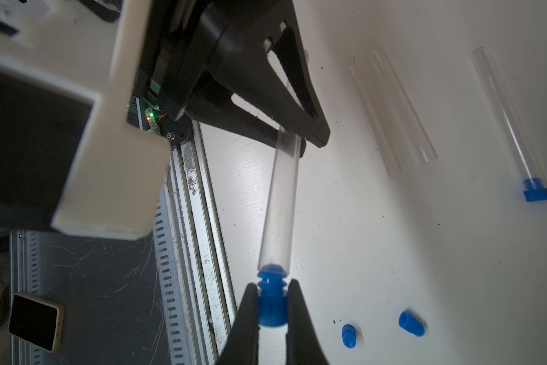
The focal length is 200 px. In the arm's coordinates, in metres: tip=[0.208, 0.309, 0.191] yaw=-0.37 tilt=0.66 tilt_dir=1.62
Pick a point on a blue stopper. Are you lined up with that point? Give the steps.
Blue stopper: at (273, 307)
Where the gripper would land if lowered straight down: (267, 295)
Gap right in the picture ≈ 0.005 m
Gap up in the picture ≈ 0.000 m
Picture right, in the arm's axes = (cos(yaw), sin(yaw)) = (cos(-0.37), sin(-0.37)) = (0.932, -0.362)
Picture up, in the arm's axes = (-sin(yaw), cos(yaw)) = (0.362, 0.932)
Move = gap right · picture right + gap up · picture up = 0.005 · (0.932, -0.362) + 0.000 · (0.362, 0.932) = (0.005, -0.002) m
Goal = tip + move = (0.208, 0.309) + (0.005, -0.002) = (0.213, 0.307) m
Distance to move = √(0.005² + (-0.002)²) = 0.005 m
Lined up (within 0.02 m)? 0.005 < 0.02, so yes
